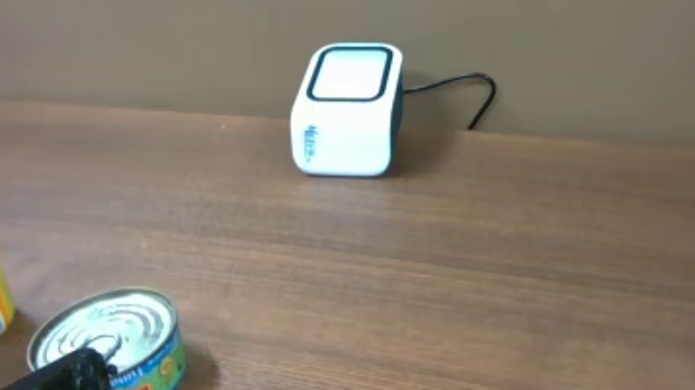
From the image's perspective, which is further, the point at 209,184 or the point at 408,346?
the point at 209,184

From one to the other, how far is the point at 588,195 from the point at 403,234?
15.8 cm

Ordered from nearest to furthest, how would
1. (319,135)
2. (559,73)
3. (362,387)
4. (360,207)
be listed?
(362,387) < (360,207) < (319,135) < (559,73)

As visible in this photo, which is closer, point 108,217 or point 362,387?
point 362,387

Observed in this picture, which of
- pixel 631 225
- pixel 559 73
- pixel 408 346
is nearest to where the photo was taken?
pixel 408 346

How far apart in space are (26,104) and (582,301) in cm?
71.2

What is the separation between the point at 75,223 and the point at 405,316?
0.973 ft

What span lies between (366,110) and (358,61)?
7.1cm

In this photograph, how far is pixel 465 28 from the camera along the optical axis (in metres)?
0.603

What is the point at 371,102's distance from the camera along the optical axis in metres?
0.548

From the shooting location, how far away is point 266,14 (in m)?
0.669

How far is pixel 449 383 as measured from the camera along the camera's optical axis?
0.341m

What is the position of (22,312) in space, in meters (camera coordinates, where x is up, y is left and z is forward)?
(-0.075, 0.207, 0.438)

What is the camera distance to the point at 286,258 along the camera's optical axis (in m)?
0.463

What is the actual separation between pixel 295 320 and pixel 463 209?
0.169 m

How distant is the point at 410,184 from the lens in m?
0.541

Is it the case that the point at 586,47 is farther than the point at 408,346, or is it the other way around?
the point at 586,47

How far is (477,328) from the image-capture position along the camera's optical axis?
377 mm

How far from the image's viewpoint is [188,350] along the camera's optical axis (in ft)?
1.273

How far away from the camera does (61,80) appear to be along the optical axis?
2.648 feet

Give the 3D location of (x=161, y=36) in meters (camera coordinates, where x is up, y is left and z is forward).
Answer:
(0.180, 0.207, 0.726)

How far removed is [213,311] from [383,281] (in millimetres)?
109

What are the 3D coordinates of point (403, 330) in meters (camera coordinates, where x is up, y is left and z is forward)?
(-0.080, -0.034, 0.382)
